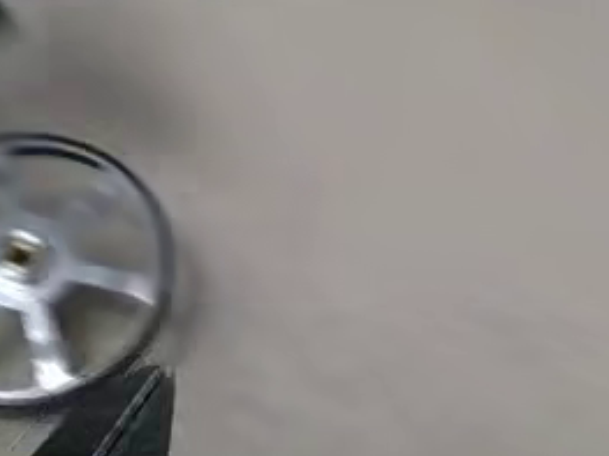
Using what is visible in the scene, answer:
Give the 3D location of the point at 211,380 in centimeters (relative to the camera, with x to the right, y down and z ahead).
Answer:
(-2.6, 4.3, 25.3)

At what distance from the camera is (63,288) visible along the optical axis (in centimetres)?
25.6

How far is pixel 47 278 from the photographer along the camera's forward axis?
0.253 m

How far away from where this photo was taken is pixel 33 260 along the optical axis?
0.838 feet

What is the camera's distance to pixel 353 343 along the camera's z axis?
0.270 metres

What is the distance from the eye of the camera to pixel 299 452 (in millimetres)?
243

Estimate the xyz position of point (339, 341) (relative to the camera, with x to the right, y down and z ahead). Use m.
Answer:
(0.010, 0.034, 0.270)

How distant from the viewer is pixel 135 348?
25.3cm

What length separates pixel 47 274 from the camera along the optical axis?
254 millimetres

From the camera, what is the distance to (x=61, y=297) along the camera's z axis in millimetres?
257

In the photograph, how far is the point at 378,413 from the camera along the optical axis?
0.254m
